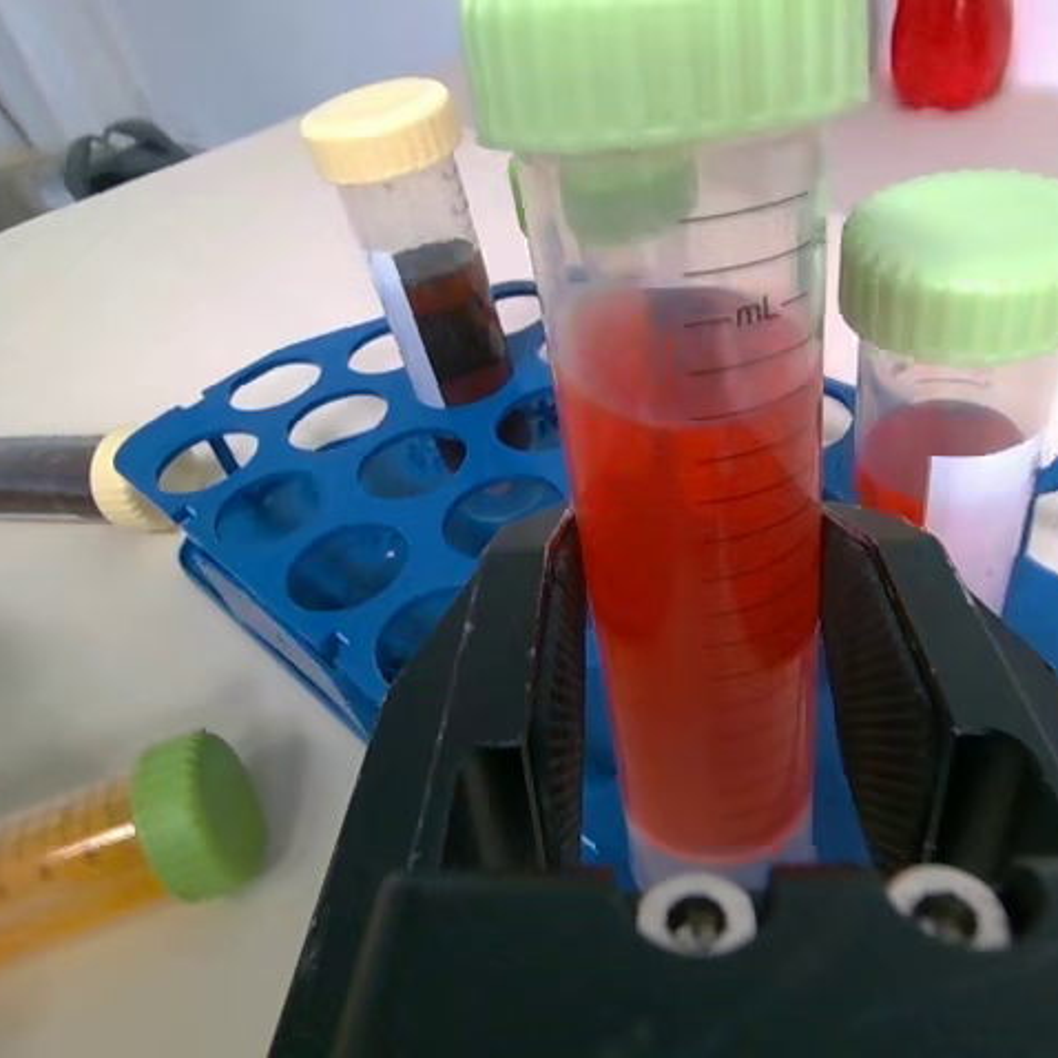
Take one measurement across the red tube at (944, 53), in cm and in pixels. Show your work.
Real size ≈ 5.9 cm
Edges: (893, 53), (1008, 53)
Apparent size = 1008 - 893 = 115 px
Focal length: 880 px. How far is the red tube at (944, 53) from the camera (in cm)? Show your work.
Depth = focal length · real size / apparent size = 880 · 5.9 / 115 = 45.1 cm
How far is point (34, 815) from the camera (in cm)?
18.1
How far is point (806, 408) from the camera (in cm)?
9.0
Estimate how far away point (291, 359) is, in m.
0.272
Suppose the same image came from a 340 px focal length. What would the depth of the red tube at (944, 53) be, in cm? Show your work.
Depth = focal length · real size / apparent size = 340 · 5.9 / 115 = 17.4 cm
